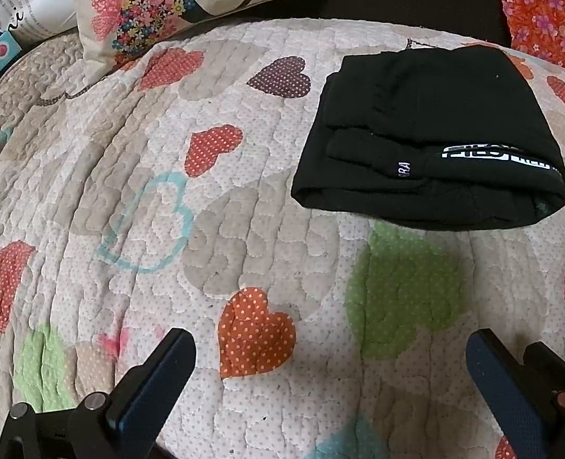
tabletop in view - 0.
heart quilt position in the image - (239, 251)
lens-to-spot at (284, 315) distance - 0.20 m.
